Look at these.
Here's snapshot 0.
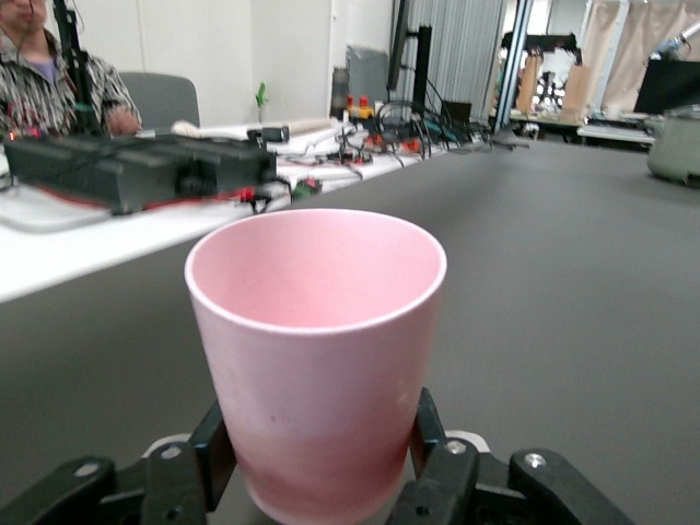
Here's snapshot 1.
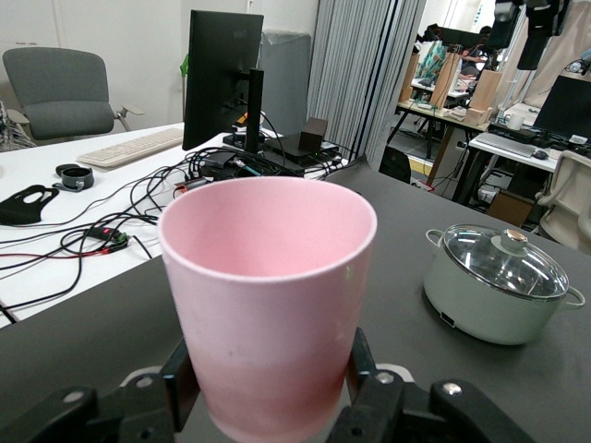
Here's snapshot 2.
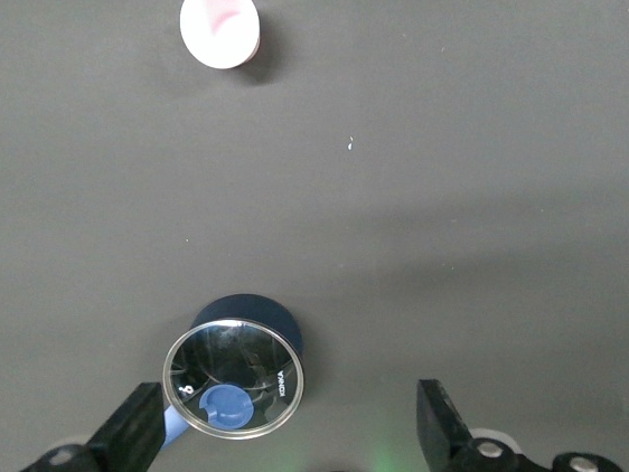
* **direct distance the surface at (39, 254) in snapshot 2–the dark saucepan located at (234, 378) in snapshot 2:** 12.0 in.
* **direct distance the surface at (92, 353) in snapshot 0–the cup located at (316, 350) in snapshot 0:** 8.9 in.
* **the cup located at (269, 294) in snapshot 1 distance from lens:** 3.4 in.
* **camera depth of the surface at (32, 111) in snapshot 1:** 66.2 in.
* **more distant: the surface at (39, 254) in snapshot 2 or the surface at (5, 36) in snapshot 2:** The surface at (39, 254) in snapshot 2.
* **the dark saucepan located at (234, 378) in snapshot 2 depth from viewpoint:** 20.7 in.
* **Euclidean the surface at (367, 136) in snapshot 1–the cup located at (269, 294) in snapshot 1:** 52.7 in.
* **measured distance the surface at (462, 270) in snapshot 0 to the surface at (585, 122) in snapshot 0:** 110.0 in.
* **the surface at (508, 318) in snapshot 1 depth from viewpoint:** 25.0 in.
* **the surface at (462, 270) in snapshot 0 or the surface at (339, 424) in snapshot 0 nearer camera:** The surface at (339, 424) in snapshot 0.
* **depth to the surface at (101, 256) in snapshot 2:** 22.4 in.
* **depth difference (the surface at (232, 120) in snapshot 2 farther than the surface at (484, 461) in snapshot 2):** 16.5 in.
